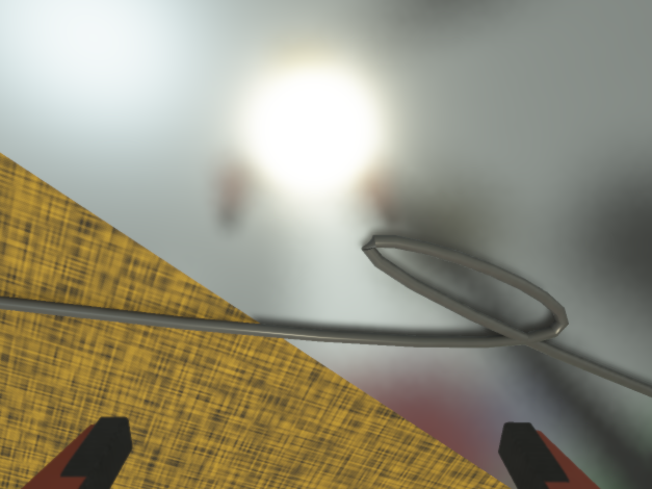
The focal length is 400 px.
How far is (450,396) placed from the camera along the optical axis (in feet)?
0.663

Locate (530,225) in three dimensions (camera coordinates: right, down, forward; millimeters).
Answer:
(87, -8, 169)

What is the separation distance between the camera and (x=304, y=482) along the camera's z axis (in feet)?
0.721

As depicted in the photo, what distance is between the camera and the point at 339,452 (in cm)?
21.3

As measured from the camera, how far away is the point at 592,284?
0.597 ft

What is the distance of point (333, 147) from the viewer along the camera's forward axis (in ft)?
0.501

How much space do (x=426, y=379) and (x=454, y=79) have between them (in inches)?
5.39

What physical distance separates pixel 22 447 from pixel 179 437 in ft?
0.258

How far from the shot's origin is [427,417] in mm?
206

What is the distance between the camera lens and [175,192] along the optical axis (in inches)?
6.13

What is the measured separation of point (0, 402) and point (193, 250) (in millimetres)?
126

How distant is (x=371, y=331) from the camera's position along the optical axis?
185 mm

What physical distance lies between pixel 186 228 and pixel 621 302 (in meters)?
0.199

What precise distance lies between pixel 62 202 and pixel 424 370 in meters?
0.175

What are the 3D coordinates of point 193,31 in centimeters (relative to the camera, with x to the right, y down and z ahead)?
(-4.5, -7.3, 13.5)

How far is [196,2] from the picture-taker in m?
0.132

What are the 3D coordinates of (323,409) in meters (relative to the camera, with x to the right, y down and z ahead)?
(-0.001, 0.083, 0.201)
